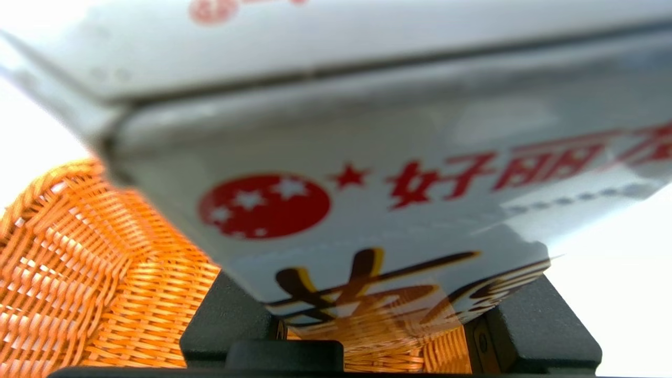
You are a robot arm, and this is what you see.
**Please report the distance between the lens and pixel column 40, row 211.**
8.7 inches

**In this picture, how far from the camera is pixel column 128, row 318?**
9.9 inches

**depth of pixel column 22, row 208**
8.4 inches

**What's the camera depth reading for pixel column 154, row 340?**
9.6 inches

